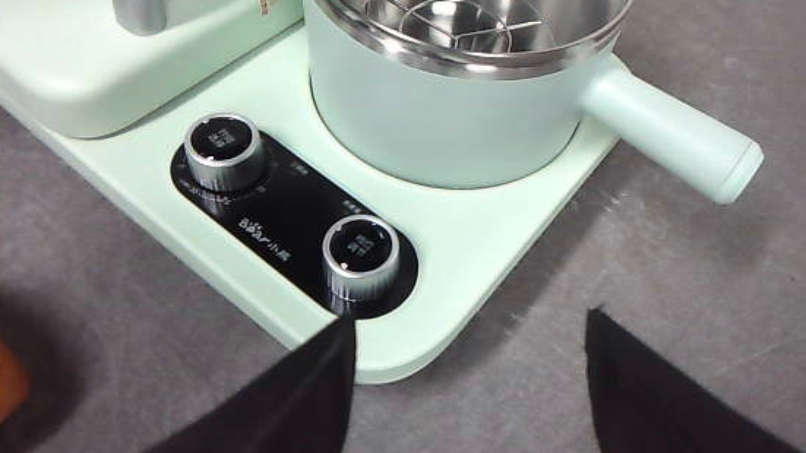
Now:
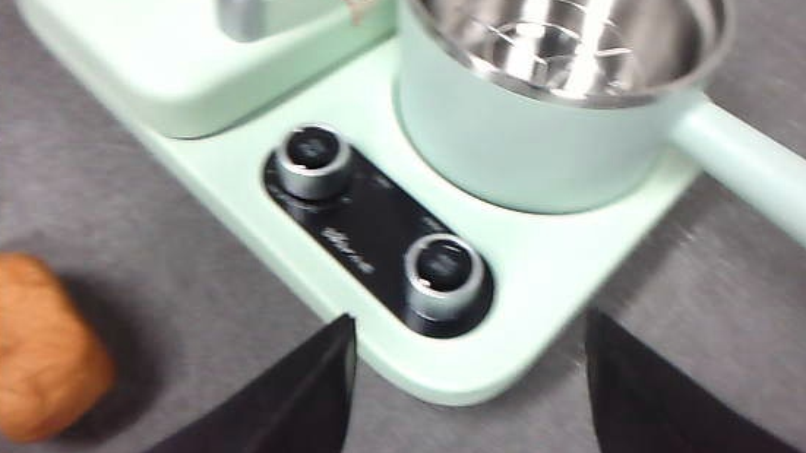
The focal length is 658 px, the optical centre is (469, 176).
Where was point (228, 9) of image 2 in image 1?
[126, 2]
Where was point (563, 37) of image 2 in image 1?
[475, 13]
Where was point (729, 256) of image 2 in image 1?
[654, 218]
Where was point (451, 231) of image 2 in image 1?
[370, 212]
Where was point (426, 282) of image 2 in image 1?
[345, 265]
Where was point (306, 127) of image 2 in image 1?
[215, 118]
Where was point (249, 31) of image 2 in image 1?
[150, 23]
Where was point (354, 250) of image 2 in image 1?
[271, 238]
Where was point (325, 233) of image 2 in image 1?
[241, 224]
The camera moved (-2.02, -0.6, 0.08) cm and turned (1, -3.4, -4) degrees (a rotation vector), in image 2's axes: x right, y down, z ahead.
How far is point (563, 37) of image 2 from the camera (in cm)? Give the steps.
Same point in image 1: (475, 13)
Lens distortion: small
Corrected for the turn = (475, 13) rotated by (-1, 3.4, 4) degrees = (525, 27)
Disparity in x = 525 − 563 = -38 px
Pixels from centre = 525 − 469 = 56 px
Depth = (focal length × move right − pixels from centre × move ahead) / disparity = (658 × (-2.02) − 56 × 0.08) / (-38) = (-1329.16 − 4.48) / (-38) = -1333.64 / (-38) = 35.1 cm
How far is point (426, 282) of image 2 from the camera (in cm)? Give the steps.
Same point in image 1: (345, 265)
Lens distortion: small
Corrected for the turn = (345, 265) rotated by (-1, 3.4, 4) degrees = (379, 268)
Disparity in x = 379 − 426 = -47 px
Pixels from centre = 379 − 469 = -90 px
Depth = (focal length × move right − pixels from centre × move ahead) / disparity = (658 × (-2.02) − (-90) × 0.08) / (-47) = (-1329.16 − (-7.2)) / (-47) = -1321.96 / (-47) = 28.1 cm
